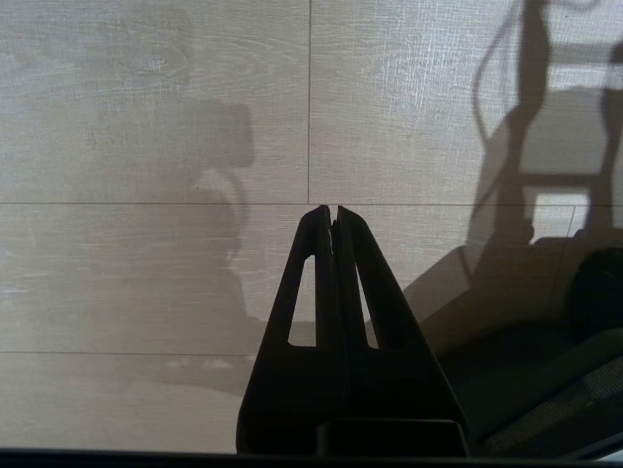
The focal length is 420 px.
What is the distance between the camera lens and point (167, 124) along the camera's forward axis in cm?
41.0

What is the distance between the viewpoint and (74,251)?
460 mm

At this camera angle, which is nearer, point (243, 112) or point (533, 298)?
point (243, 112)

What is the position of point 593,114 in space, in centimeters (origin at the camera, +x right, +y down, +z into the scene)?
(27.2, -11.5, 41.7)

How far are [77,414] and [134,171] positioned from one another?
0.35 metres

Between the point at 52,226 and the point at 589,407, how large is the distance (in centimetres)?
51.1

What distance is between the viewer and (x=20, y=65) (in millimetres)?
386

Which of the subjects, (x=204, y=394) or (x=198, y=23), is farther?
(x=204, y=394)

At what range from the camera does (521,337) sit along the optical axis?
48.8cm

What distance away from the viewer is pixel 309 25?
1.248ft

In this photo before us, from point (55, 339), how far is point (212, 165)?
30.4cm

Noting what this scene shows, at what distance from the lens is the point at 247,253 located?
0.46m

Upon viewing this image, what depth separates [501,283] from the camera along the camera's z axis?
1.596 ft

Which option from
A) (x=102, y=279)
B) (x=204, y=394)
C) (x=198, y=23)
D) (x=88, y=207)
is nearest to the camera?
(x=198, y=23)

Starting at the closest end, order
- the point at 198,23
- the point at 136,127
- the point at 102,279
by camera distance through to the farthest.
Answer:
1. the point at 198,23
2. the point at 136,127
3. the point at 102,279

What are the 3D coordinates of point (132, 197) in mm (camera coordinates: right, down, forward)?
(-190, -38, 438)

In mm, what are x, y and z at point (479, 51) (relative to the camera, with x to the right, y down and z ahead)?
(154, -167, 392)

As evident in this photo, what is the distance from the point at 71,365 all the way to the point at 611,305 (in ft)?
2.01

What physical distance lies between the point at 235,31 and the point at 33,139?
0.759ft

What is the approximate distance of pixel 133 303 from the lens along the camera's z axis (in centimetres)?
48.6

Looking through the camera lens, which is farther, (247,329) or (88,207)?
(247,329)

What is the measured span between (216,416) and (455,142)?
17.60 inches

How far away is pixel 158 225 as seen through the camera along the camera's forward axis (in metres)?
0.45
